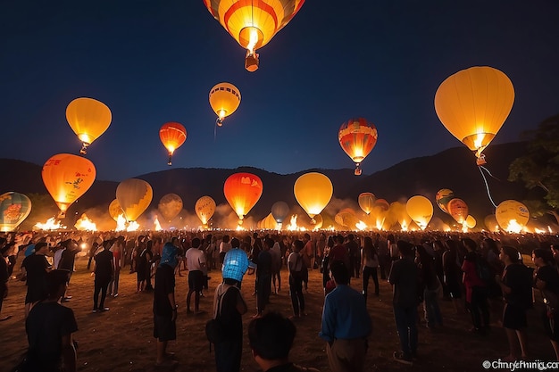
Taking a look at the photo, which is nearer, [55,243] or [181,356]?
[181,356]

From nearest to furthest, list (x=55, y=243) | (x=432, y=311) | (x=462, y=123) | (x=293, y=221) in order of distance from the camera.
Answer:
1. (x=432, y=311)
2. (x=462, y=123)
3. (x=55, y=243)
4. (x=293, y=221)

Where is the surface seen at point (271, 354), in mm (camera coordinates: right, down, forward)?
(-50, 988, 1612)

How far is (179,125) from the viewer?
24547 mm

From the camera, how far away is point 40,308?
2789 mm

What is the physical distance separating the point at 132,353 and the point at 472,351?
21.3ft

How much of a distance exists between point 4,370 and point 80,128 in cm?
1849

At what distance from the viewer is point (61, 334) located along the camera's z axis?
276cm

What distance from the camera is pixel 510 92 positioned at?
12.2m

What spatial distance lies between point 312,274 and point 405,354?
9.25m

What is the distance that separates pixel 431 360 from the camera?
191 inches

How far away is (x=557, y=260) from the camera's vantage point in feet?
21.4

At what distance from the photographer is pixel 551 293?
402cm

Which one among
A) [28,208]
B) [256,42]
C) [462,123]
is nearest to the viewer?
[256,42]

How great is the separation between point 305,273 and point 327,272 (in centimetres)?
101

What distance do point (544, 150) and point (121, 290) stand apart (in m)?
40.5

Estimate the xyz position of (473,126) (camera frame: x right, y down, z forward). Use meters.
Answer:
(8.93, -2.75, 12.66)

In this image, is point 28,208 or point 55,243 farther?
point 28,208

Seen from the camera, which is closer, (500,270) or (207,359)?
(207,359)

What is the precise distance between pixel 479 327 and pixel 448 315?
55.2 inches

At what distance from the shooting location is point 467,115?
12633 mm

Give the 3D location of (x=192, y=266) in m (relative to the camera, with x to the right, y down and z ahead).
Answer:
(-2.28, 2.10, 7.21)

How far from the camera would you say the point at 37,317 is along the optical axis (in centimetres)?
274
